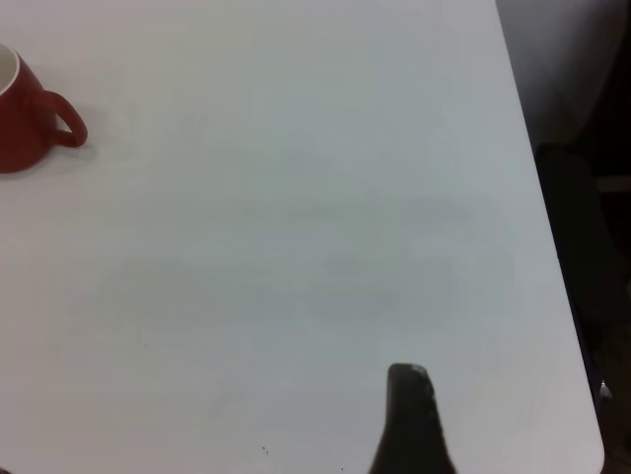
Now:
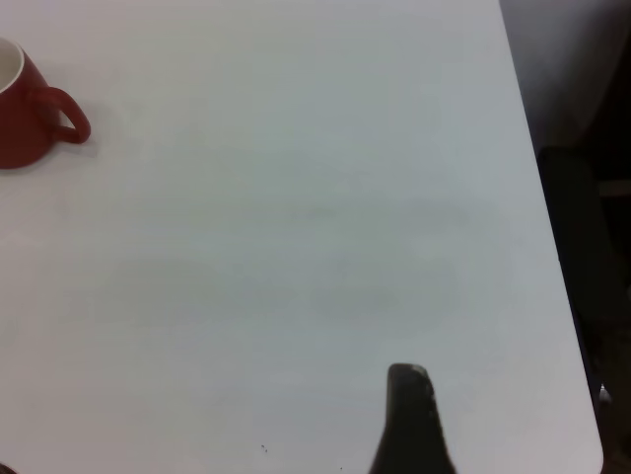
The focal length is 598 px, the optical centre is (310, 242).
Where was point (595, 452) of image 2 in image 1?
[595, 450]
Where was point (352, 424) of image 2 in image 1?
[352, 424]
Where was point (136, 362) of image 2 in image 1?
[135, 366]
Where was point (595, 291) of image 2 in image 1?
[595, 288]
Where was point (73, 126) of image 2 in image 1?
[69, 130]
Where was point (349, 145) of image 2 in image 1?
[346, 145]
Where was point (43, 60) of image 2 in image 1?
[39, 64]
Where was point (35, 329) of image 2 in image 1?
[34, 333]
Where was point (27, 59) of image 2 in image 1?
[22, 64]
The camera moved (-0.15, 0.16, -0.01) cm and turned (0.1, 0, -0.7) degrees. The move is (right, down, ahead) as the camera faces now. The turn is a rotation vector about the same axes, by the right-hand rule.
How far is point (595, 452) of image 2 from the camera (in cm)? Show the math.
In image 1: (595, 450)
Lens distortion: small
Corrected for the turn = (595, 450) rotated by (-0.1, 0, 0.7) degrees = (593, 455)
Parallax in y = 455 - 452 = 3 px, too small to triangulate
Depth ~ 44.1 cm
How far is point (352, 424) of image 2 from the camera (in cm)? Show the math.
In image 1: (352, 424)
Lens distortion: small
Corrected for the turn = (352, 424) rotated by (-0.1, 0, 0.7) degrees = (350, 426)
Parallax in x = 350 - 352 = -2 px, too small to triangulate
Depth ~ 44.6 cm
